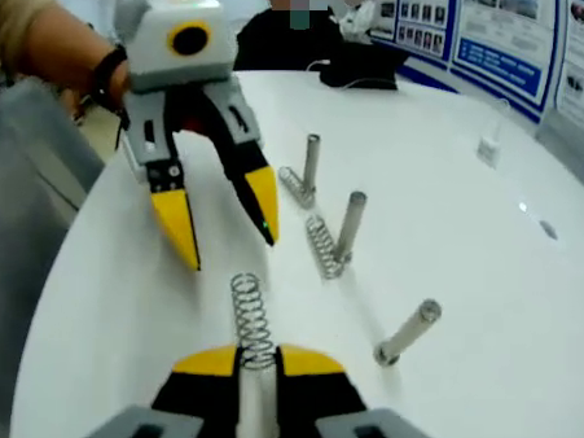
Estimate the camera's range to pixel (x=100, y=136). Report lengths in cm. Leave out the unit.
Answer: 194.6
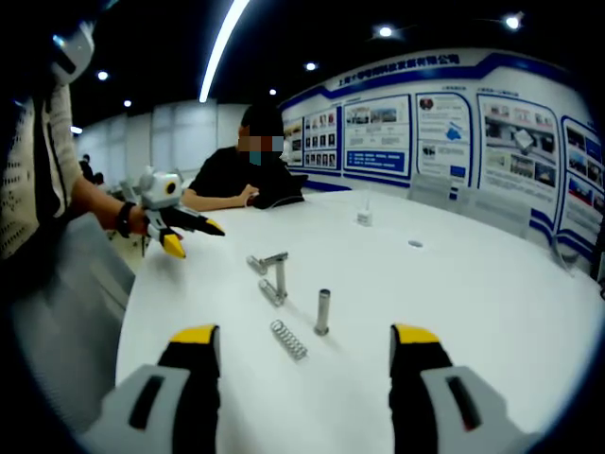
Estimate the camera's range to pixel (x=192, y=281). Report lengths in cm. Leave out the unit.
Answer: 28.5
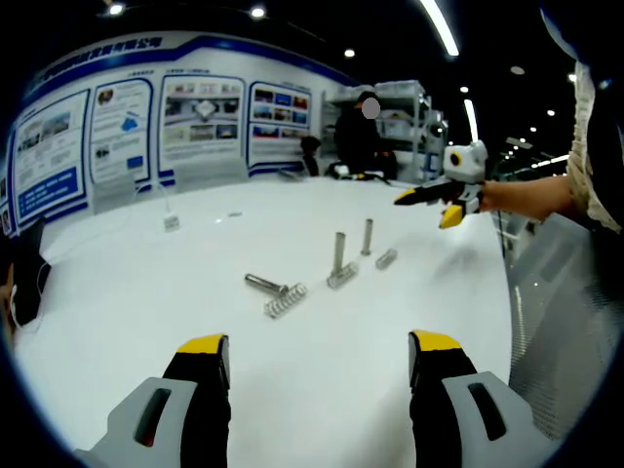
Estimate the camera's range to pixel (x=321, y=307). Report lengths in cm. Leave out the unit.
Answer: 20.8
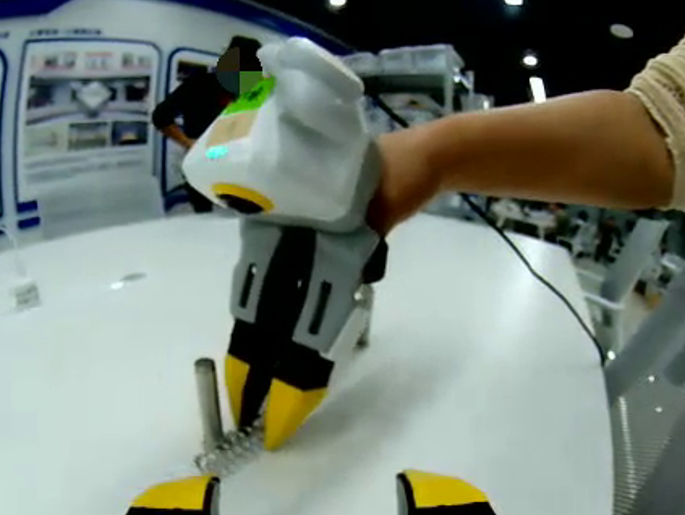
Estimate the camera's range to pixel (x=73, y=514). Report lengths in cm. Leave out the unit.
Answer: 9.2
